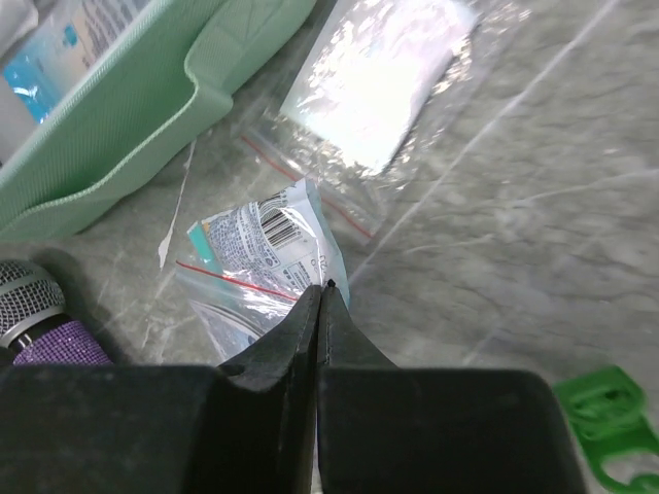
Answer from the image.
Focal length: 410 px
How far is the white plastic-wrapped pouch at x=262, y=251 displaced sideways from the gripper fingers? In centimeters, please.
2.4 centimeters to the left
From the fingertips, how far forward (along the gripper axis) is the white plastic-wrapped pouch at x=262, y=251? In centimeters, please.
1.7 centimeters
